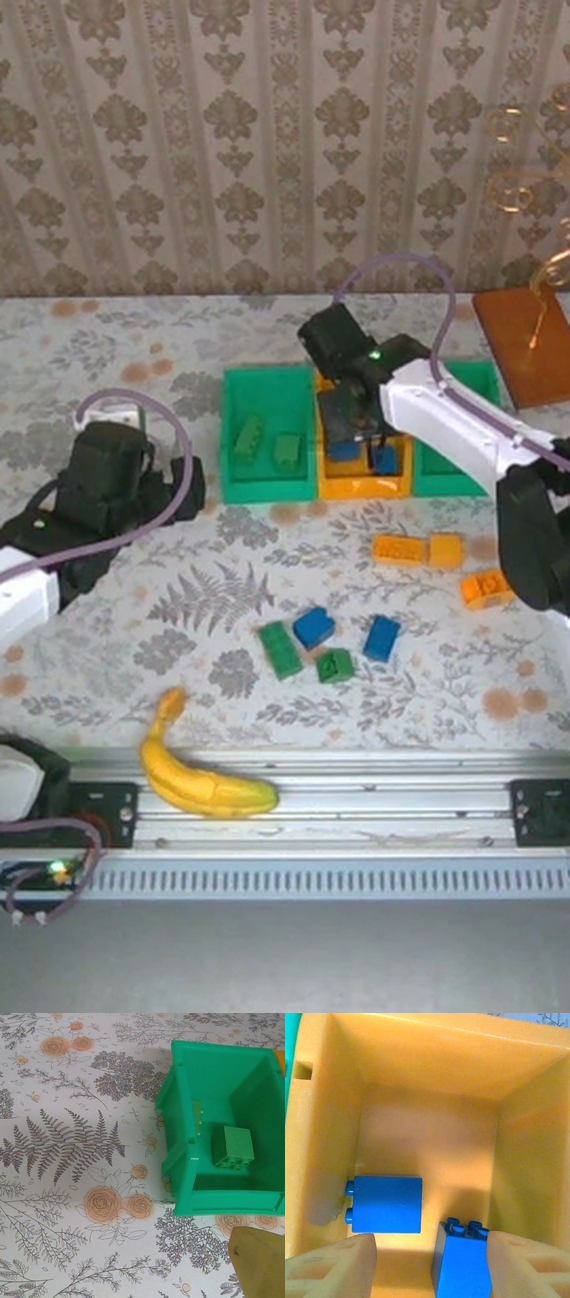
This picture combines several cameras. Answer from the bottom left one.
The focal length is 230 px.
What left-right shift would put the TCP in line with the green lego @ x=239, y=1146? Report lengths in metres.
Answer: 0.143 metres right
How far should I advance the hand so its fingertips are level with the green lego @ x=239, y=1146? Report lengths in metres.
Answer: About 0.168 metres
